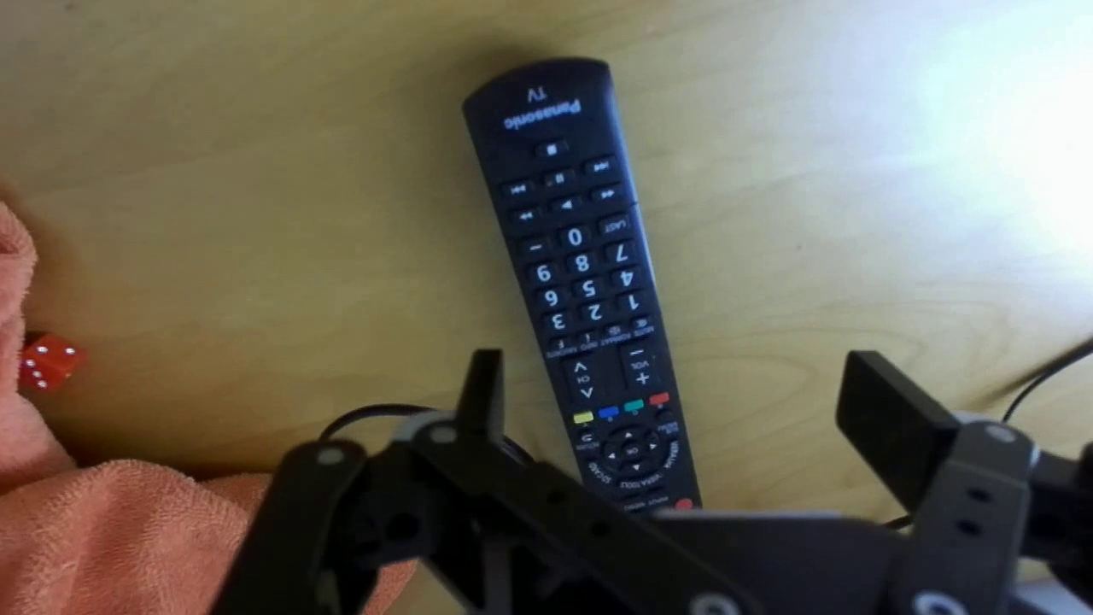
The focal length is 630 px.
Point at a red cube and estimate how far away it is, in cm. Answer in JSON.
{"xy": [51, 360], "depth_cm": 26.0}
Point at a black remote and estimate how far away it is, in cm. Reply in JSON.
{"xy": [581, 274], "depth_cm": 24.6}
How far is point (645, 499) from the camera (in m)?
0.297
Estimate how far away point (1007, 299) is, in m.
0.294
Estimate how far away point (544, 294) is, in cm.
24.6
